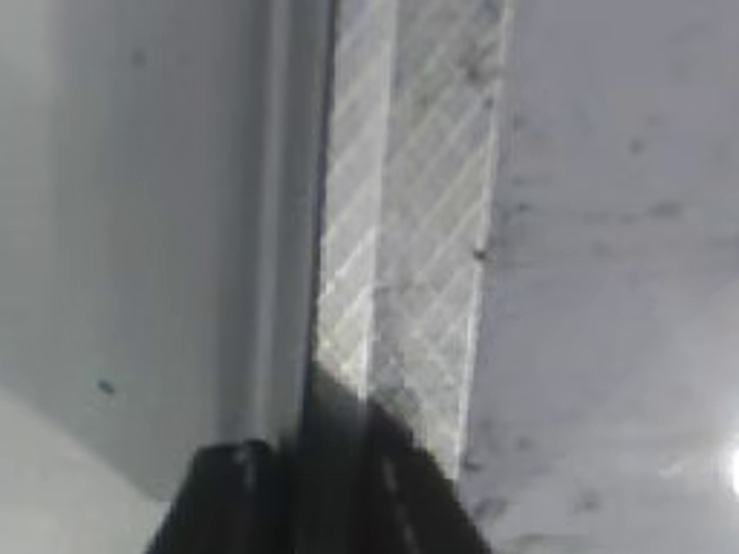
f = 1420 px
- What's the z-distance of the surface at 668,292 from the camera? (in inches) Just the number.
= 5.2
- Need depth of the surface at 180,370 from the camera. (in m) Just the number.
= 0.128
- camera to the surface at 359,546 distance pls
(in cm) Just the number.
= 10.5
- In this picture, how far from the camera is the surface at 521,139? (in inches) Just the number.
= 4.7
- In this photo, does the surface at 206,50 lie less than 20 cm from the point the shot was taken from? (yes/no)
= Yes
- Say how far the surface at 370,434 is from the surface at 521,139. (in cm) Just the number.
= 2.8
